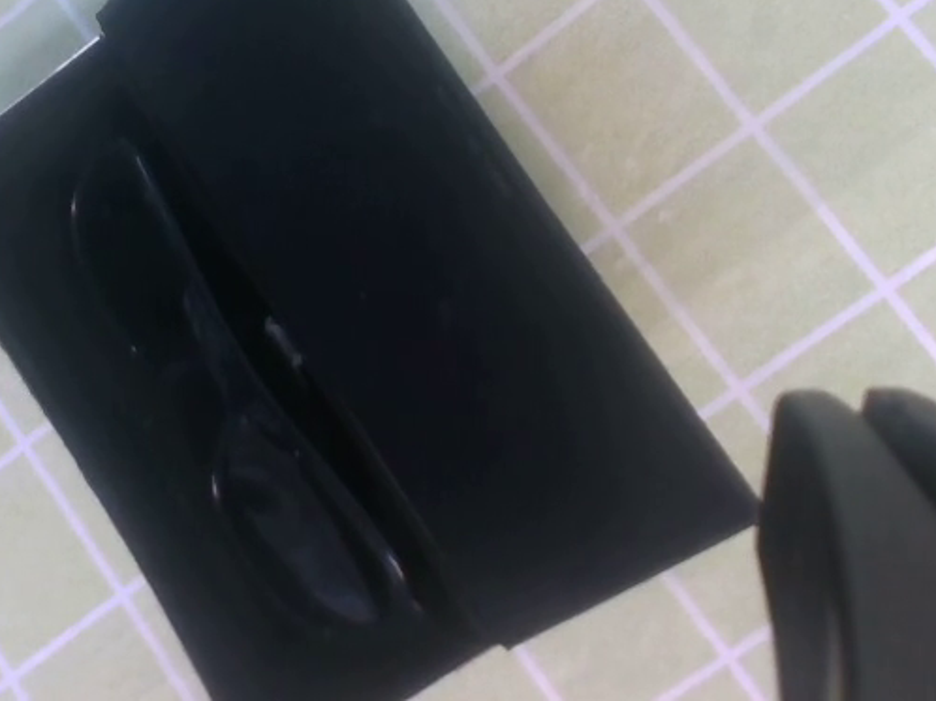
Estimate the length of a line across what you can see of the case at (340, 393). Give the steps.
Actual size ≈ 16.6 cm
Endpoints: (94, 42), (515, 643)
Apparent size = sqrt((515 - 94)^2 + (643 - 42)^2) = 734 px
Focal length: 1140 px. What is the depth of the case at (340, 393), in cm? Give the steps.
Depth = focal length * actual size / apparent size = 1140 * 16.6 / 734 = 25.8 cm
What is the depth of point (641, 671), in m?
0.273
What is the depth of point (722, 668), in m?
0.269
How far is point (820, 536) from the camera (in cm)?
9.6
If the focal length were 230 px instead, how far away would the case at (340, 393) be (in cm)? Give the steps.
Depth = focal length * actual size / apparent size = 230 * 16.6 / 734 = 5.2 cm
